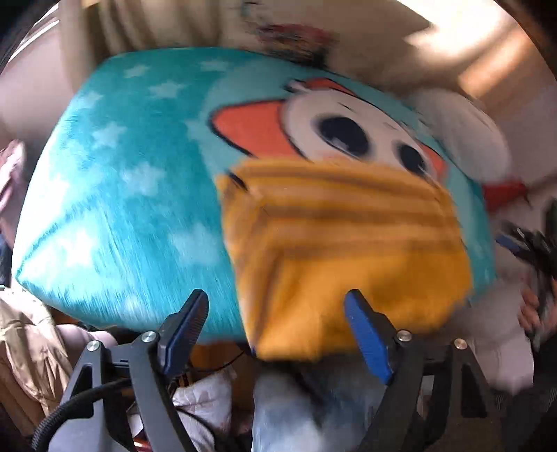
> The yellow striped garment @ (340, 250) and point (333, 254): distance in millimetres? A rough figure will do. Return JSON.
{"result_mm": 11}
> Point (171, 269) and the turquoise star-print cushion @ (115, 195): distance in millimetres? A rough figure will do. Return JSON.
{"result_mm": 117}
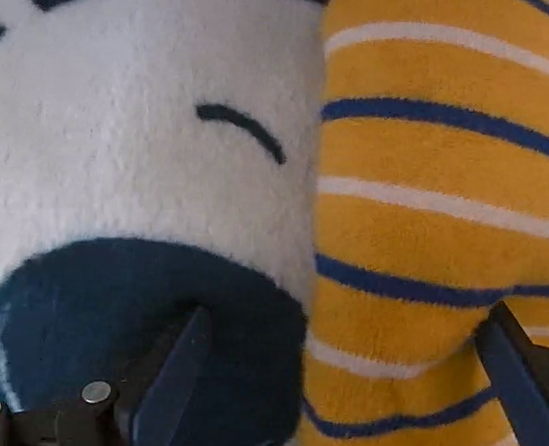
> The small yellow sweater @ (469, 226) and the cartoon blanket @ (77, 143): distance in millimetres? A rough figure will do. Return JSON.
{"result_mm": 110}
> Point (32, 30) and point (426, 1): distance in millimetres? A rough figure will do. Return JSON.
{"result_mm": 118}
